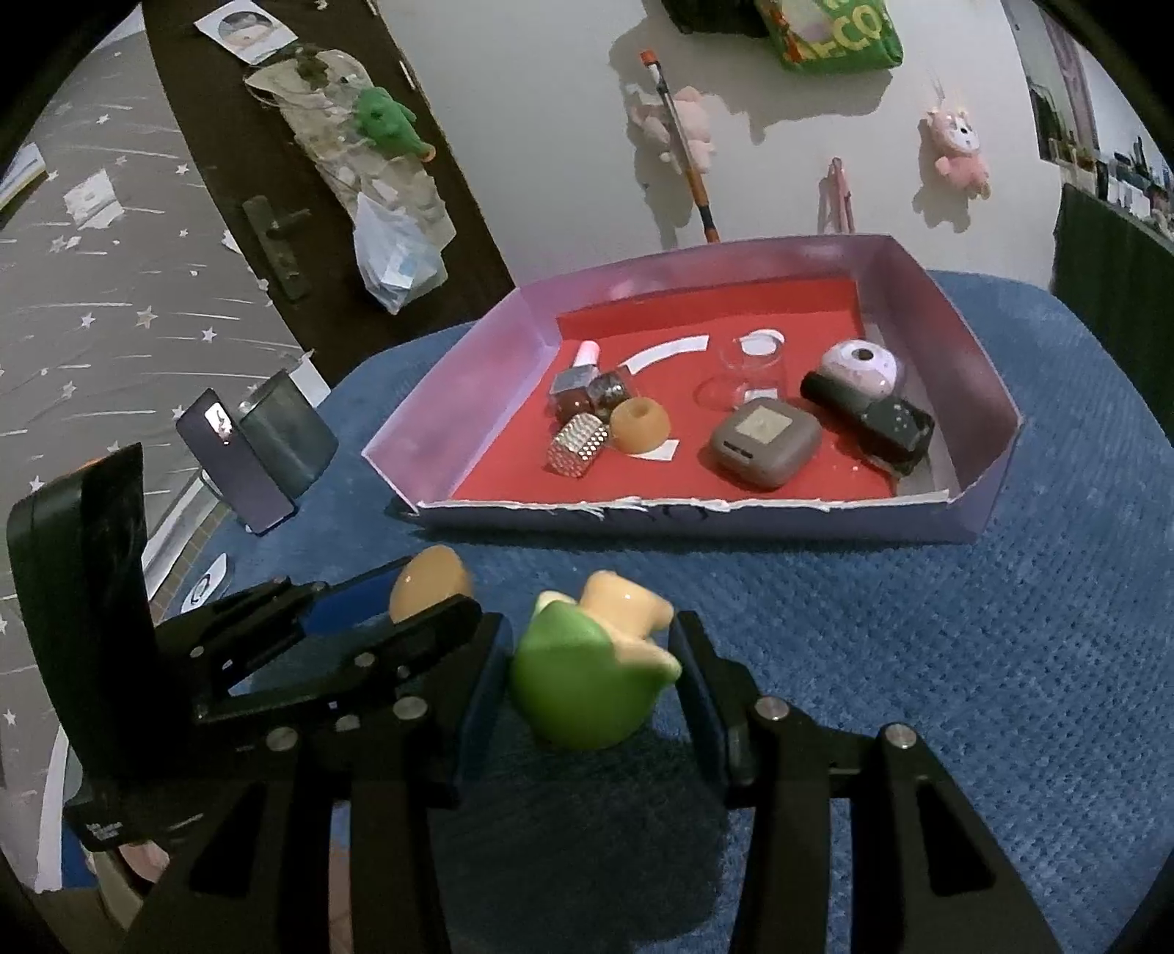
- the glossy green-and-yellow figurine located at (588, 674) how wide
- approximately 3.5 centimetres
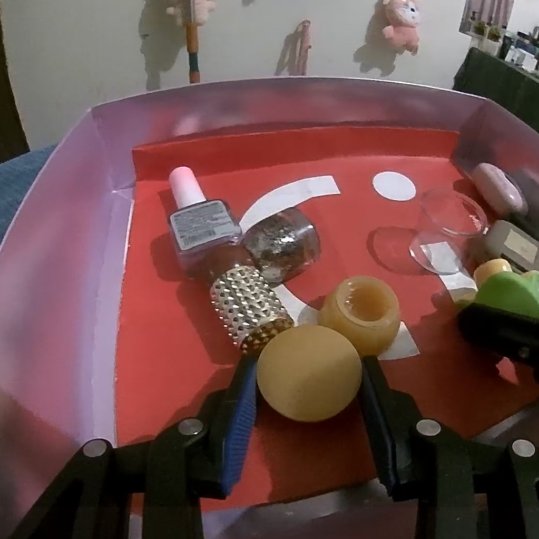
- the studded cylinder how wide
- approximately 2.4 centimetres
